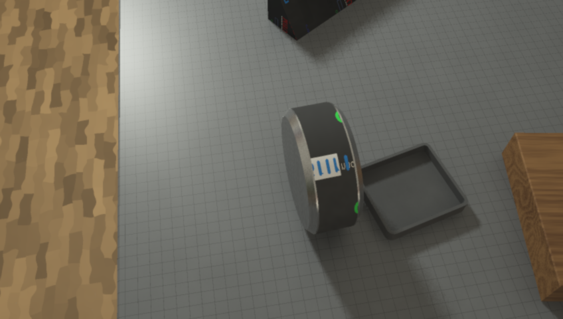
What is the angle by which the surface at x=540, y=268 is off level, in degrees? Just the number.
90
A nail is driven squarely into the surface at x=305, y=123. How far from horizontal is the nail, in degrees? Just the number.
79
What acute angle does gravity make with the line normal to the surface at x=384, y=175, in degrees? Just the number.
0
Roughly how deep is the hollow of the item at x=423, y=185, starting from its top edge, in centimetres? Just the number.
0.8
